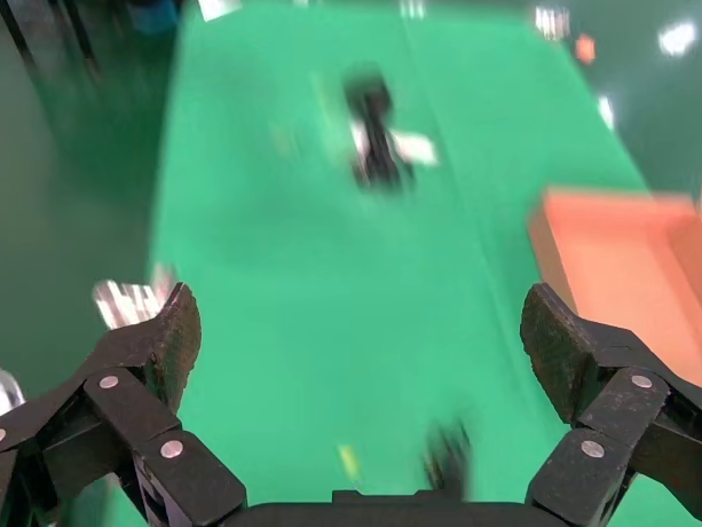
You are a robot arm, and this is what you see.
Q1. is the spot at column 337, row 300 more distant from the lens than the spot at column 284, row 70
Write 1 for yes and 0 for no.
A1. 0

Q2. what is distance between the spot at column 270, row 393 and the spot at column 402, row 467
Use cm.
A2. about 12.3 centimeters

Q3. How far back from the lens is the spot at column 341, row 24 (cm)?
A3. about 80.0 centimeters

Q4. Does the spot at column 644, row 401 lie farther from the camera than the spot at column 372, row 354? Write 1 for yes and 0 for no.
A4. 0

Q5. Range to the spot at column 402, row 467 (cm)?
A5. about 39.8 centimeters

